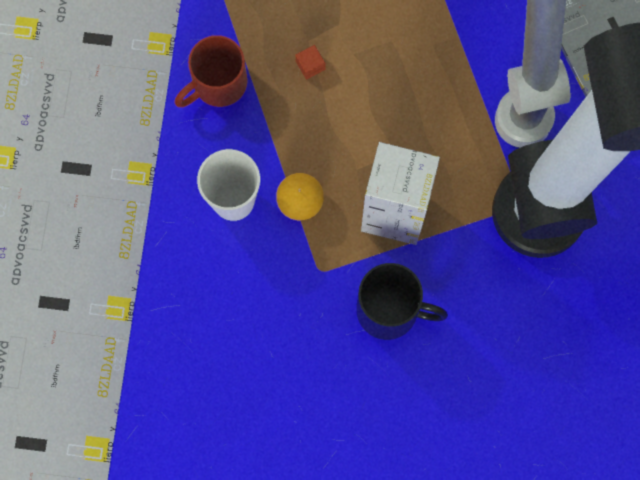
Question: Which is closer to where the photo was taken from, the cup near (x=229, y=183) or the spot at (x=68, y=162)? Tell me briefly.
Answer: The cup near (x=229, y=183), it seems.

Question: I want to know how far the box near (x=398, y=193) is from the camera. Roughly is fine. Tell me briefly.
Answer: Looks like 1.8 m.

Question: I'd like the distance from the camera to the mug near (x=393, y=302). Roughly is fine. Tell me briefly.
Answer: 2.0 m.

